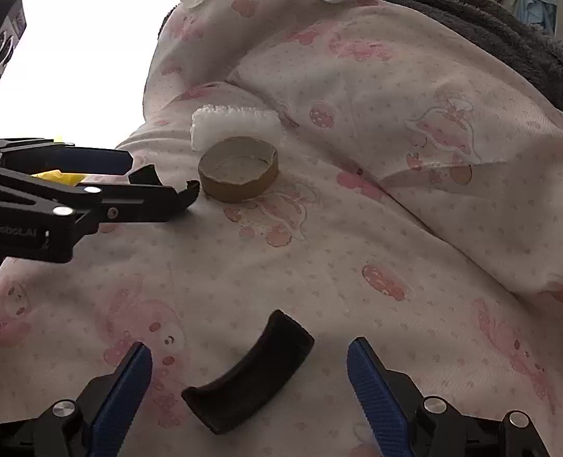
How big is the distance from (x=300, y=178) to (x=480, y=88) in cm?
14.5

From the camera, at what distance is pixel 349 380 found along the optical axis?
0.118 meters

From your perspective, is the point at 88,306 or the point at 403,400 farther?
the point at 88,306

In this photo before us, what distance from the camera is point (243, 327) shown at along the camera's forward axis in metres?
0.136

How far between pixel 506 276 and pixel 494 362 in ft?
0.180

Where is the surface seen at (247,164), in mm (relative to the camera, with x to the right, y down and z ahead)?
(-23, -45, 219)

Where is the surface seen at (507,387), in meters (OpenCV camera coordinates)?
(0.109, 0.069, 0.107)

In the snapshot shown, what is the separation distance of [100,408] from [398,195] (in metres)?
0.206

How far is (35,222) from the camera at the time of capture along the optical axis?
8.3cm

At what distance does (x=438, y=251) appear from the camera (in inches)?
7.02

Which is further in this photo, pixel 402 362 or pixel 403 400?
pixel 402 362

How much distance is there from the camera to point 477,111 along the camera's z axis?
0.520ft

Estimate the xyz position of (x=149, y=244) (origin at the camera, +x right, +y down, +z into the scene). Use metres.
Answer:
(-0.076, 0.009, 0.173)

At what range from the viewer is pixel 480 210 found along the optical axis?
0.527ft

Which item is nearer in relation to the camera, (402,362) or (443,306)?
(402,362)

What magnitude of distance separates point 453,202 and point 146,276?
182 millimetres

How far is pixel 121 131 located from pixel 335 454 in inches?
61.95

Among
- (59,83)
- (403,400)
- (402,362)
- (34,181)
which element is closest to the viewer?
(403,400)

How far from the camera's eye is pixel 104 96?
124.7 centimetres

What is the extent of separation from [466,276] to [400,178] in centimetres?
7.8

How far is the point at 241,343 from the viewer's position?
0.427 feet

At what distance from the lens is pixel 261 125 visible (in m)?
0.231

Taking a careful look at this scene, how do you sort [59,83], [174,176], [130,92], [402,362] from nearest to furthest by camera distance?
[402,362], [174,176], [59,83], [130,92]
